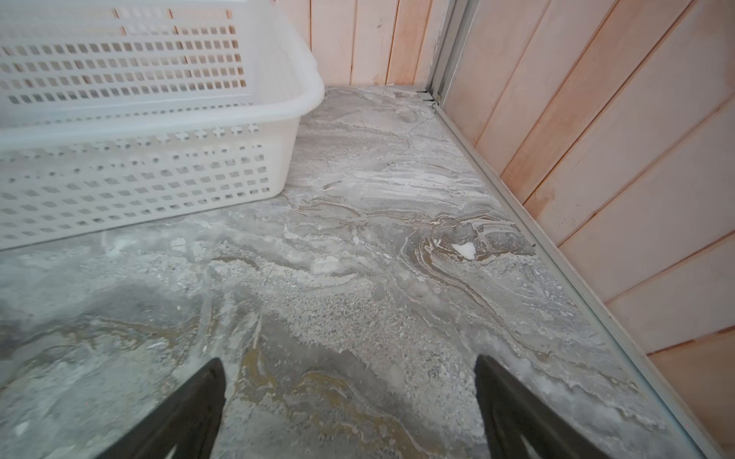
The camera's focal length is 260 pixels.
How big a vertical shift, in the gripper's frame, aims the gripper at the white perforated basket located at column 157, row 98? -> up by 0.078 m
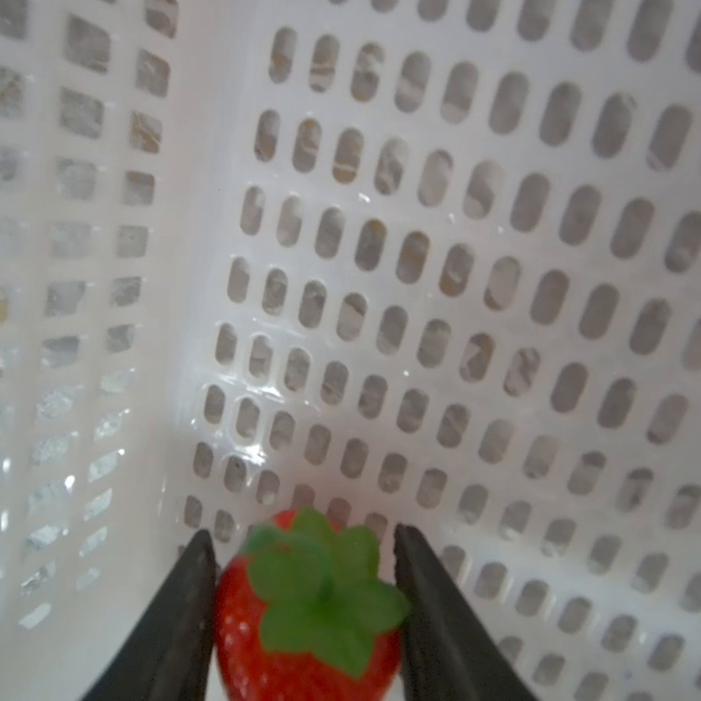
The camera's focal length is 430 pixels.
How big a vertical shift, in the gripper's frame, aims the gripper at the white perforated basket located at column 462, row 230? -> up by 0.060 m
